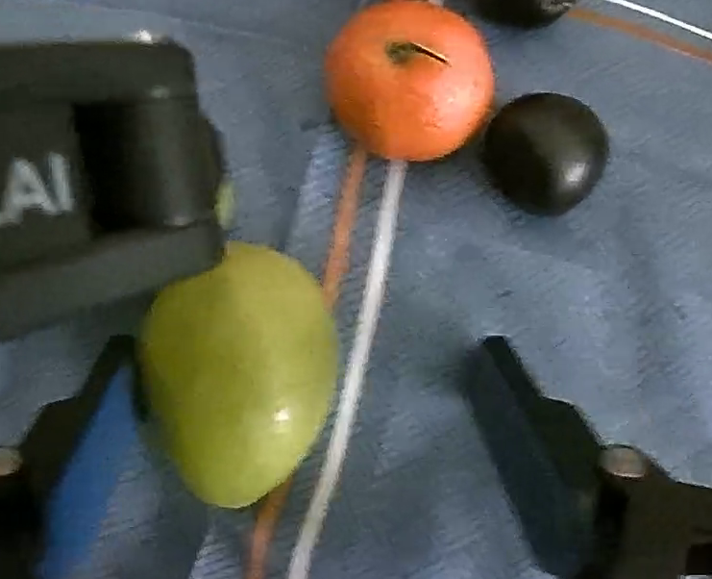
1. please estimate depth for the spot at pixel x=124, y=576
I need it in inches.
5.1 inches
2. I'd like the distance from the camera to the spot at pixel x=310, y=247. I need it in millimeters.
139 millimeters
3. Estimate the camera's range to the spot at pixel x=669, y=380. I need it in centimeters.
12.8 centimeters
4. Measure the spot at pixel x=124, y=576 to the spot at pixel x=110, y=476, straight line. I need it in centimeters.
5.4 centimeters
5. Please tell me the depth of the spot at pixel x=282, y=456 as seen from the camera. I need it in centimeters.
11.3 centimeters
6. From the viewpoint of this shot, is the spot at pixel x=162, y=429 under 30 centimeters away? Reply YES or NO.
YES
